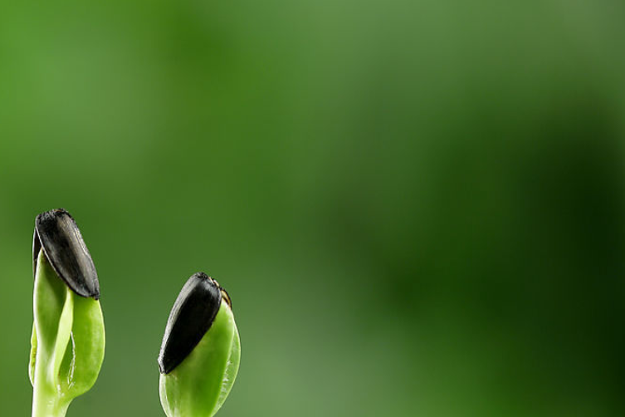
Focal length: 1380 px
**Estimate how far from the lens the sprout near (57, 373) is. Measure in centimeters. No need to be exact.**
15

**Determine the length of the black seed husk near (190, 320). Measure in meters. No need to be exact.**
0.01

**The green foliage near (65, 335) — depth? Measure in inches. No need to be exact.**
6

